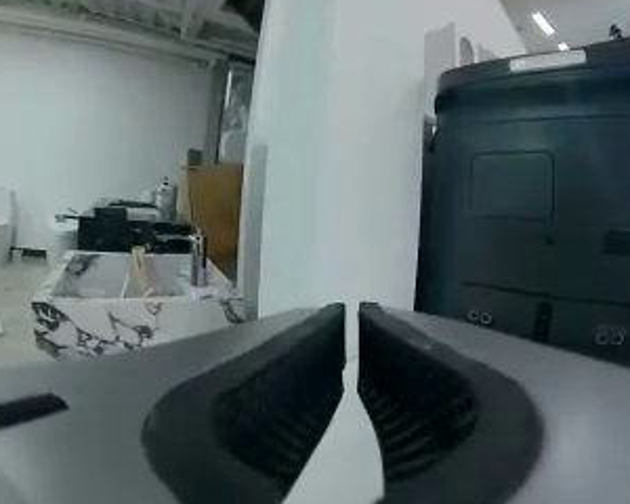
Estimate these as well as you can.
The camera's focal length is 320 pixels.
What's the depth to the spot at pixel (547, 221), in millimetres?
470 millimetres, roughly.

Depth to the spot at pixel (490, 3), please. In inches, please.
The depth is 81.9 inches.

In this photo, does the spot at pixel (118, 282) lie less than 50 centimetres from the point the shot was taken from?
no

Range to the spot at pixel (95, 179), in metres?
It's roughly 3.086 metres from the lens.

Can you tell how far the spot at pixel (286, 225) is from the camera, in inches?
22.3 inches.

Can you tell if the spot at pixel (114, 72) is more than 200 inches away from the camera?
no

